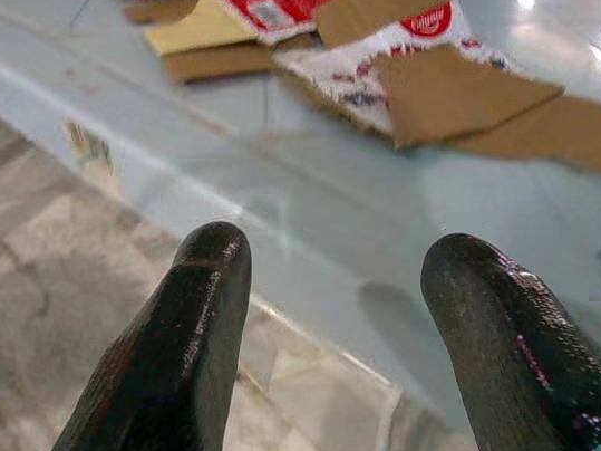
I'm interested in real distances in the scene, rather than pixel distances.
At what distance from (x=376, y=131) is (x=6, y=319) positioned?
3.185 feet

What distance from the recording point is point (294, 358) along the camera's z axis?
35.47 inches

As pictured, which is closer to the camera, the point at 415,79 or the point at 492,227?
the point at 492,227

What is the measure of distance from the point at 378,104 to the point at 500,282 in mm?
131

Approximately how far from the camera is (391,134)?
7.00 inches

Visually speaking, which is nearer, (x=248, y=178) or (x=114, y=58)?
(x=248, y=178)

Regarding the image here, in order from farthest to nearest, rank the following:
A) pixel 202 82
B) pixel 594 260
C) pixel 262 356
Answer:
pixel 262 356 → pixel 202 82 → pixel 594 260

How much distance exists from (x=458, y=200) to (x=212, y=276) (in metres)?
0.11

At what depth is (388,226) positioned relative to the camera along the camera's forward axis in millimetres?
150

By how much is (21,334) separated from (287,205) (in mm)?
931

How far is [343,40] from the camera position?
9.09 inches

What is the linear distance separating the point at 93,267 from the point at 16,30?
0.85 meters

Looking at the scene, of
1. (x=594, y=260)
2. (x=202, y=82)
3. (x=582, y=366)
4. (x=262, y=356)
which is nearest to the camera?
(x=582, y=366)

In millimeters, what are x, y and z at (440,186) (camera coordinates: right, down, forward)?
(51, -14, 163)

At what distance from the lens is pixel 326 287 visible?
14.5 centimetres

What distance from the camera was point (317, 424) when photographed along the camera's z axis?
0.83 metres

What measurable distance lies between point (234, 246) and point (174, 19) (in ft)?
0.63

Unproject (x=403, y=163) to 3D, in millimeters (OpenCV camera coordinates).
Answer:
(39, -24, 171)

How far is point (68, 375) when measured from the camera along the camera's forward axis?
84.5 cm

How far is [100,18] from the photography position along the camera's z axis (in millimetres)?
236

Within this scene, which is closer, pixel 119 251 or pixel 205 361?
pixel 205 361

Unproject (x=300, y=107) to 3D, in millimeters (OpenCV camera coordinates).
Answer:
(0, -50, 192)

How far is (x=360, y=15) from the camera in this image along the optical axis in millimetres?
240
